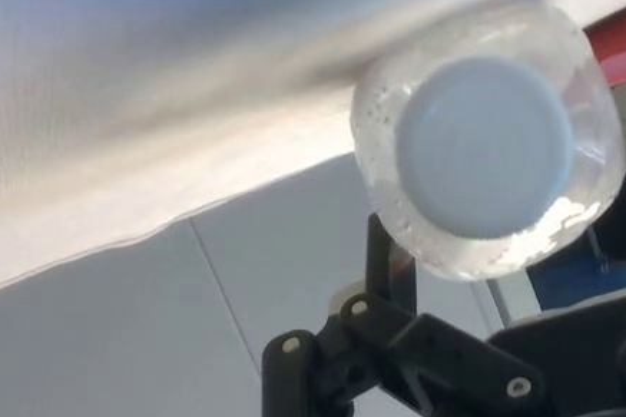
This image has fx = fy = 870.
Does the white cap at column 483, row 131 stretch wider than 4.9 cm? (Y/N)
N
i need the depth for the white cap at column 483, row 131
14.6 cm
